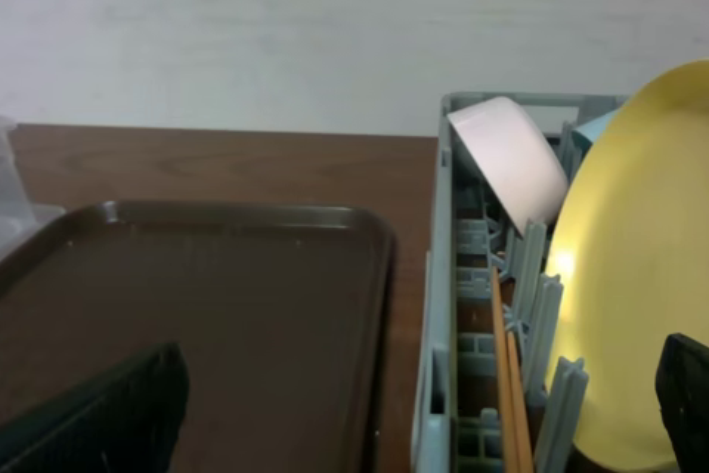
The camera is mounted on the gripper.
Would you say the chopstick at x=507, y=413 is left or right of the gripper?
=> right
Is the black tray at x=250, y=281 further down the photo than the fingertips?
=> no
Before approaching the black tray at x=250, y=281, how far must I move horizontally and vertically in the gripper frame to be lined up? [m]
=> 0.12 meters left and 0.13 meters down
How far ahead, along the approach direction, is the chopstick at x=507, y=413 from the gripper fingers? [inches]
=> 4 inches
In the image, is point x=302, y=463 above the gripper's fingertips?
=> no
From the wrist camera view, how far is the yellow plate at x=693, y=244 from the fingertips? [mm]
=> 185 millimeters
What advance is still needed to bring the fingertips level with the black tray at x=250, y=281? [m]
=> 0.24 meters
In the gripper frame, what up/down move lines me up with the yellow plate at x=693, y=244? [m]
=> 0.04 meters down
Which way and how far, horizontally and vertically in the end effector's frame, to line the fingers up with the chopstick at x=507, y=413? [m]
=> 0.05 meters right and 0.13 meters down
